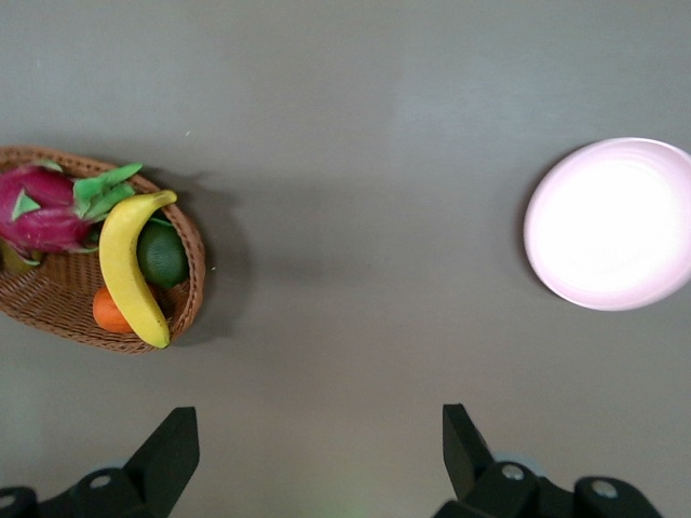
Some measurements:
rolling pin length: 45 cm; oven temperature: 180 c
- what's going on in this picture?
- a wicker basket of fruit and a round pinkish-white plate sit on a grey surface, with two black gripper fingers at the bottom edge.
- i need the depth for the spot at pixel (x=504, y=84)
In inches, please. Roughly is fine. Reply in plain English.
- That's 18 in.
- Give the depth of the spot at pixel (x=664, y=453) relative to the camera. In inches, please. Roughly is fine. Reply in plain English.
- 22 in.
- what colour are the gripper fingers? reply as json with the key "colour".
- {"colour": "black"}
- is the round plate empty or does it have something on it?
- it's empty
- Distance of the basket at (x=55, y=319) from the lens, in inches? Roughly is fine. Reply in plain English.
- Its depth is about 23 in.
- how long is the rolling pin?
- the rolling pin is 45 cm long.
